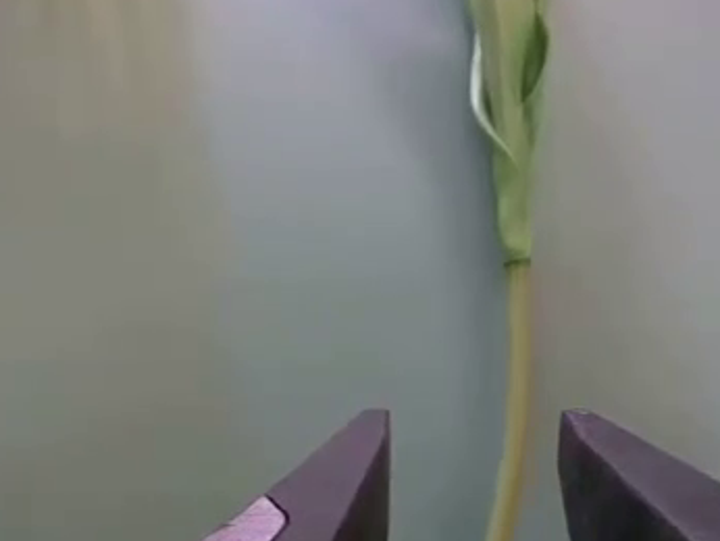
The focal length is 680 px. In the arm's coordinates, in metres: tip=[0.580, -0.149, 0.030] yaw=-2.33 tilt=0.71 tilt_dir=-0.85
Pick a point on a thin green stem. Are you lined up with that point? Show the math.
Thin green stem: pixel (519, 377)
Spot straight below the gripper: (471, 466)
Error right in the image ≈ 0.010 m
Error up in the image ≈ 0.018 m
Image right, in the arm's axes = (cos(yaw), sin(yaw)) = (cos(-2.33), sin(-2.33)) = (-0.688, -0.725)
Image up, in the arm's axes = (-sin(yaw), cos(yaw)) = (0.725, -0.688)
Move = error right × image right + error up × image up = 0.010 × (-0.688, -0.725) + 0.018 × (0.725, -0.688) = (0.006, -0.020) m
Goal = tip + move = (0.580, -0.149) + (0.006, -0.020) = (0.586, -0.169) m
Length of the move = √(0.006² + (-0.020)²) = 0.021 m
Lined up (within 0.02 m)? 0.021 ≥ 0.02, so no
